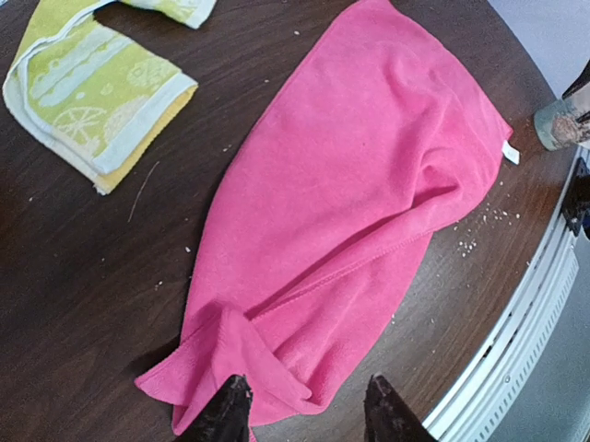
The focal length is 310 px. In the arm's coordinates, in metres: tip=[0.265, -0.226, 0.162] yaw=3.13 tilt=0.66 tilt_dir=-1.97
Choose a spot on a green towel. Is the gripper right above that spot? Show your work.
Green towel: at (88, 92)
Spot straight below the gripper: (254, 333)
Gap right in the image ≈ -0.161 m
Gap up in the image ≈ 0.192 m
Image right, in the arm's axes = (cos(yaw), sin(yaw)) = (cos(3.13), sin(3.13)) = (-1.000, 0.012)
Image up, in the arm's axes = (-sin(yaw), cos(yaw)) = (-0.012, -1.000)
Move = gap right × image right + gap up × image up = -0.161 × (-1.000, 0.012) + 0.192 × (-0.012, -1.000) = (0.159, -0.194) m
New position = tip + move = (0.265, -0.226) + (0.159, -0.194) = (0.424, -0.420) m
Length of the move = √(0.159² + (-0.194)²) = 0.251 m
Lined up (within 0.02 m)? 0.251 ≥ 0.02, so no
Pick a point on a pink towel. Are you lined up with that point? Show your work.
Pink towel: at (373, 151)
Spot straight below the gripper: (254, 333)
Gap right in the image ≈ 0.111 m
Gap up in the image ≈ 0.164 m
Image right, in the arm's axes = (cos(yaw), sin(yaw)) = (cos(3.13), sin(3.13)) = (-1.000, 0.012)
Image up, in the arm's axes = (-sin(yaw), cos(yaw)) = (-0.012, -1.000)
Move = gap right × image right + gap up × image up = 0.111 × (-1.000, 0.012) + 0.164 × (-0.012, -1.000) = (-0.113, -0.163) m
New position = tip + move = (0.265, -0.226) + (-0.113, -0.163) = (0.152, -0.389) m
Length of the move = √((-0.113)² + (-0.163)²) = 0.198 m
Lined up (within 0.02 m)? 0.198 ≥ 0.02, so no
